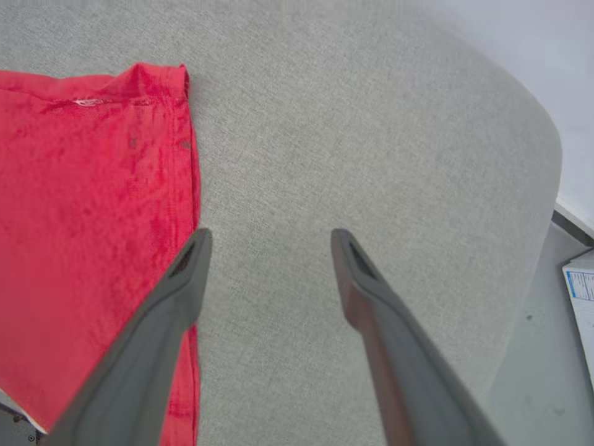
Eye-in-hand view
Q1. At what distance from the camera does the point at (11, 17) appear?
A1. 20 centimeters

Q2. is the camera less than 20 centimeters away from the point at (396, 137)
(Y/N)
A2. N

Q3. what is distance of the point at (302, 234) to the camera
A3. 26 centimeters

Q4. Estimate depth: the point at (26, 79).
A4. 20 centimeters

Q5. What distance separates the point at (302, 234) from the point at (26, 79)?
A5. 24 centimeters

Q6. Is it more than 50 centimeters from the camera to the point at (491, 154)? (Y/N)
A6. N

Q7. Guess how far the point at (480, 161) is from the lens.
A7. 32 centimeters

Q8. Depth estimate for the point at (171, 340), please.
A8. 7 centimeters

